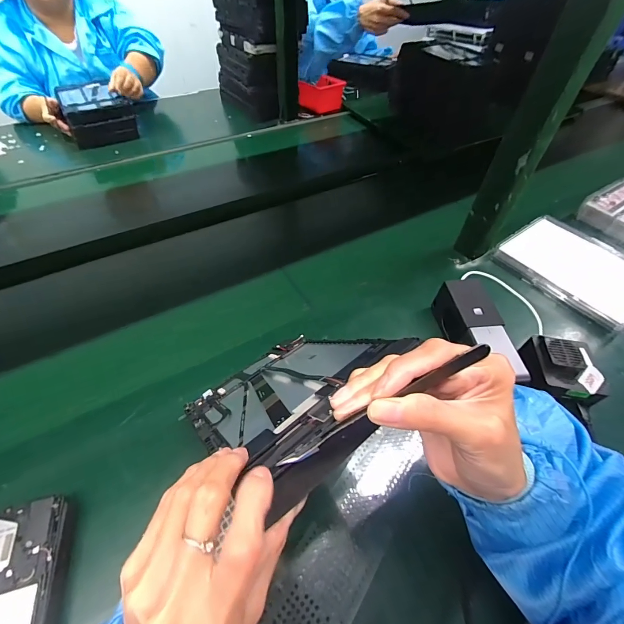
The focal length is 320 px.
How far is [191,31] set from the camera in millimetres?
1583

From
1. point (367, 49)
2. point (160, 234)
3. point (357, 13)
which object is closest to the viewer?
point (160, 234)

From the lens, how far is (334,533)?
0.328m

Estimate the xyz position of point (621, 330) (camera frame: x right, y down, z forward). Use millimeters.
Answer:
(442, 25, 476)

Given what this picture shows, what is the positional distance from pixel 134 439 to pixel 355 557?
26.4 centimetres

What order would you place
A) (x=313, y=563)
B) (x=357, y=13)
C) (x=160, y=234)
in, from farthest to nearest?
(x=357, y=13)
(x=160, y=234)
(x=313, y=563)

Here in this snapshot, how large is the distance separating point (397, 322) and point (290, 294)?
0.171m

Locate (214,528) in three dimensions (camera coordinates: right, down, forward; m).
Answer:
(-0.042, 0.093, 0.141)

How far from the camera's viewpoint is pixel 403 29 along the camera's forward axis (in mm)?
1355

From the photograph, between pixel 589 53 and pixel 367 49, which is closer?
pixel 589 53

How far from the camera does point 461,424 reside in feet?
0.508

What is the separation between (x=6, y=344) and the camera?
0.589 m

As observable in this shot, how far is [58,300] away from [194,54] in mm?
1655

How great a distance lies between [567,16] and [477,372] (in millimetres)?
437

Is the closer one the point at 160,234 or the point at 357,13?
the point at 160,234

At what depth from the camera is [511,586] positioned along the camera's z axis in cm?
27.2

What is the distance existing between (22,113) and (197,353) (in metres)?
0.949

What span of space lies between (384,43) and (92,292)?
4.922 feet

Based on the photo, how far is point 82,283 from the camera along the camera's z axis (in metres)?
0.715

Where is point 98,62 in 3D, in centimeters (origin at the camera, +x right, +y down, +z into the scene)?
(-60.7, -71.0, 87.7)

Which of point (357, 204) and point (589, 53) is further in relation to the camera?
point (357, 204)

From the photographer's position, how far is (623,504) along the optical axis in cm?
22.3

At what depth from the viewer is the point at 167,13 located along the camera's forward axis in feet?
4.934
